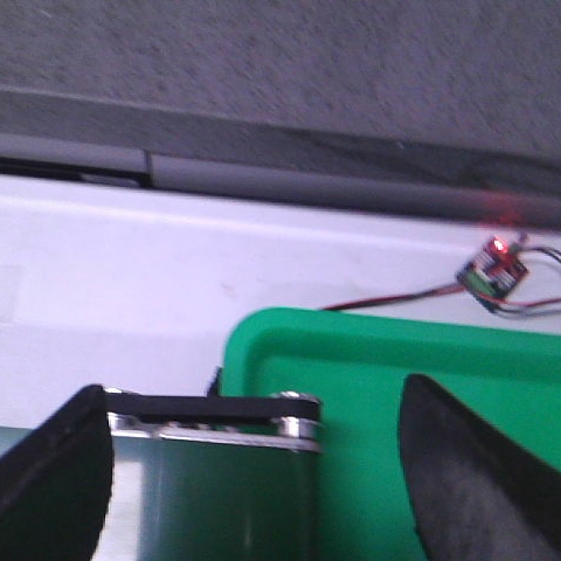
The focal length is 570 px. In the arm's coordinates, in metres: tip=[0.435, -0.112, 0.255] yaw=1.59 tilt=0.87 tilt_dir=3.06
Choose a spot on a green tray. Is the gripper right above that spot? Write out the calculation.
Green tray: pixel (500, 380)
Spot straight below the gripper: (226, 517)
Gap right in the picture: about 0.180 m
Gap up in the picture: about 0.088 m
Picture right, in the arm's axes = (cos(yaw), sin(yaw)) = (cos(1.59), sin(1.59)) = (-0.019, 1.000)
Picture up, in the arm's axes = (-sin(yaw), cos(yaw)) = (-1.000, -0.019)
Move = gap right * picture right + gap up * picture up = 0.180 * (-0.019, 1.000) + 0.088 * (-1.000, -0.019) = (-0.091, 0.178) m
Target = tip + move = (0.435, -0.112) + (-0.091, 0.178) = (0.344, 0.066) m
Distance to move = sqrt((-0.091)^2 + 0.178^2) = 0.200 m
Lined up (within 0.02 m)? 0.200 >= 0.02, so no
